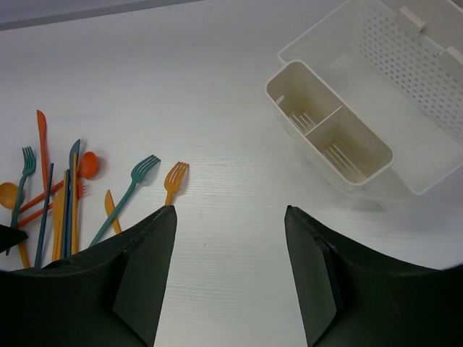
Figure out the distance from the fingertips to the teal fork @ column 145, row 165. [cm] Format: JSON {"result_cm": 29.7}
